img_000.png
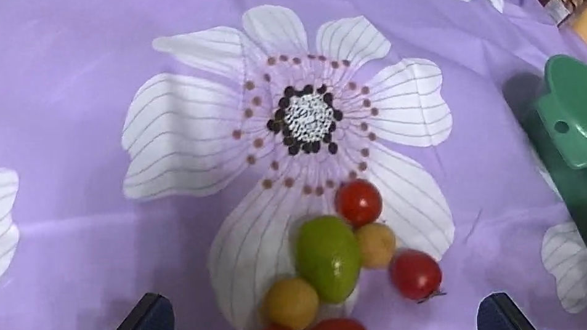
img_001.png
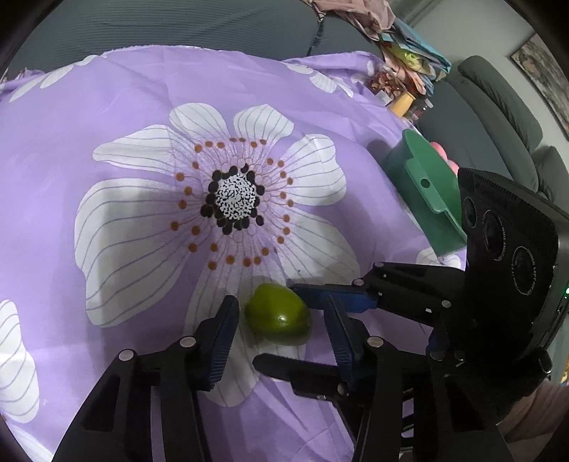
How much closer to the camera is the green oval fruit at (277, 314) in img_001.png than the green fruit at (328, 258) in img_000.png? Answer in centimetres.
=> 7.0 cm.
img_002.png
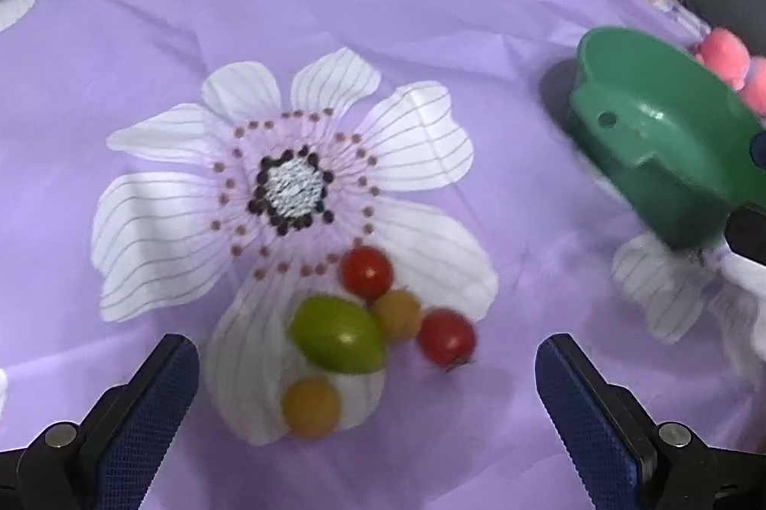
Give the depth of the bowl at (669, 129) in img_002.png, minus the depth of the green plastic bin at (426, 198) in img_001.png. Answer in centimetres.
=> 18.3 cm.
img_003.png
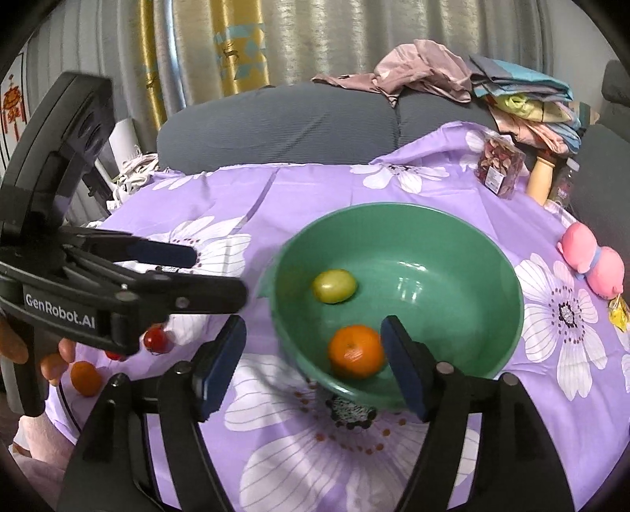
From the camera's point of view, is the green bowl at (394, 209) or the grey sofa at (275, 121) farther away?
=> The grey sofa.
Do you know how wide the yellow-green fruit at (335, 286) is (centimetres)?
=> 4.4 cm.
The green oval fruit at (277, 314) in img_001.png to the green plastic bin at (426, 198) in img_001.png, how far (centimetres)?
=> 18.8 cm.
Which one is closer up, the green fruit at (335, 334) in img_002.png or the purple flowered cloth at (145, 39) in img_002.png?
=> The green fruit.
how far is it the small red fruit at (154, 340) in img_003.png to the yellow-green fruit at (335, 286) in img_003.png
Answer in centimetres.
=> 19.9 cm.
